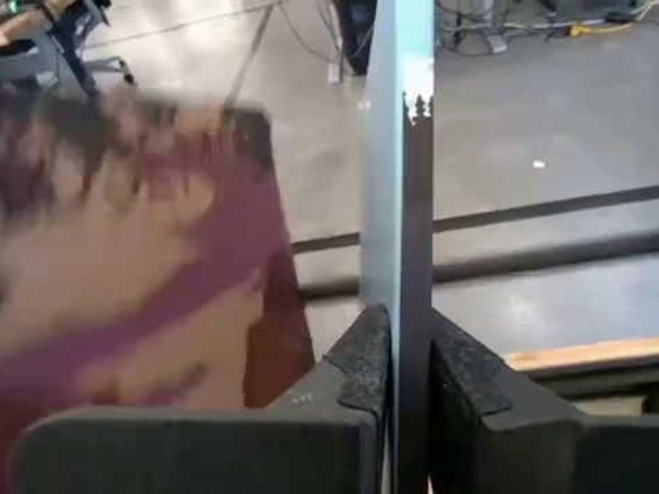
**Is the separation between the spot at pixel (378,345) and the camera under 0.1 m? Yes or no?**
yes

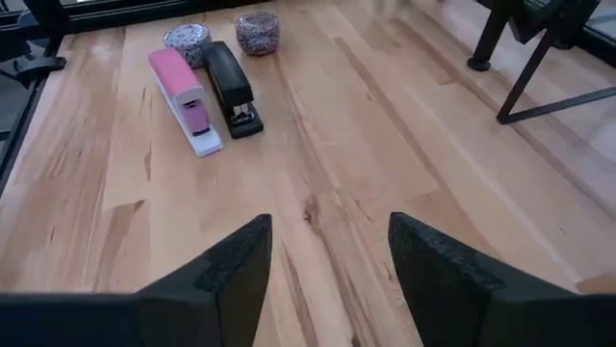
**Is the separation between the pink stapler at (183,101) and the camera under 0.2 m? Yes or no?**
no

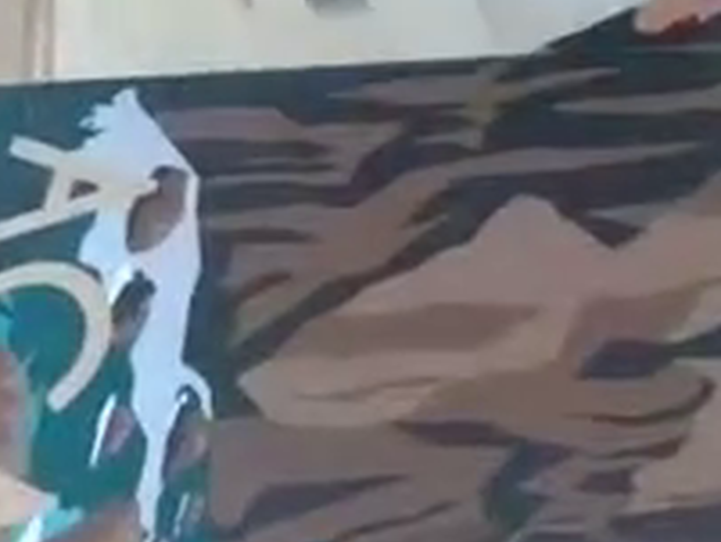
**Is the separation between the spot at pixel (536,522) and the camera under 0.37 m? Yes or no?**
yes

